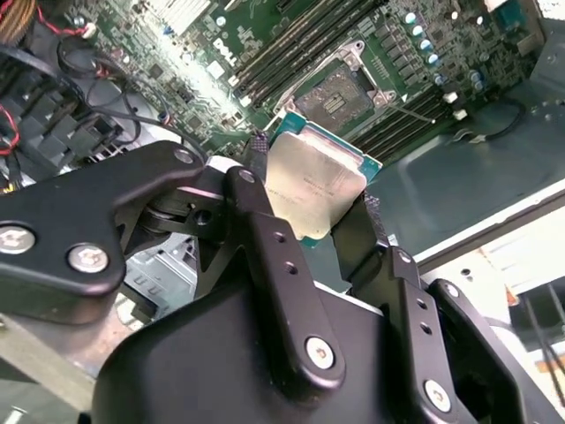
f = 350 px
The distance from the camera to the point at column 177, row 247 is 0.365 meters.
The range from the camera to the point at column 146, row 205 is 0.098 meters.
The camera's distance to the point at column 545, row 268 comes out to 0.461 meters.
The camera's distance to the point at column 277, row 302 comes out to 0.068 meters.
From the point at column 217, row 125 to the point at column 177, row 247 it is 0.133 meters.
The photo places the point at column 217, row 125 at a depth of 0.358 meters.
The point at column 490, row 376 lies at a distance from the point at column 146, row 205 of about 0.102 meters.
